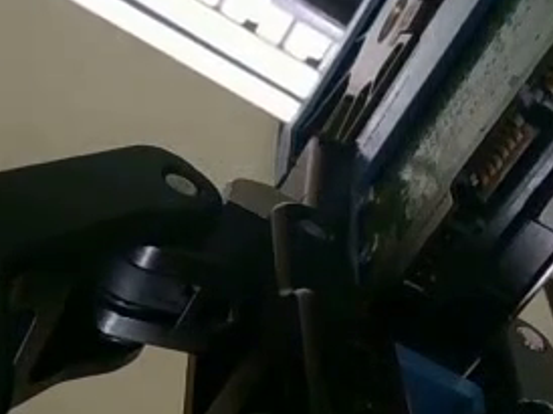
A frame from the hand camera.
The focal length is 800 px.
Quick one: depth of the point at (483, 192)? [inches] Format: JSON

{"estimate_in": 4.6}

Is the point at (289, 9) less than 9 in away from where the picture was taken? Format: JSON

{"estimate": false}

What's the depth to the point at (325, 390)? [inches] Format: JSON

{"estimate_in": 3.3}

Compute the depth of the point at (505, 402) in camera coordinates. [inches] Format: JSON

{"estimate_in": 4.3}

